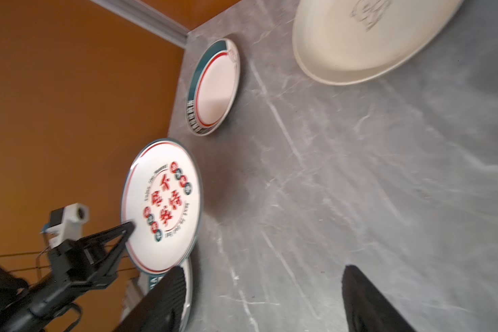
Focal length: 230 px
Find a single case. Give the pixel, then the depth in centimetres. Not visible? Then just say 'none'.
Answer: none
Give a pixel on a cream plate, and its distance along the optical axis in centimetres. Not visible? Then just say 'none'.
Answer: [380, 14], 26.9 cm
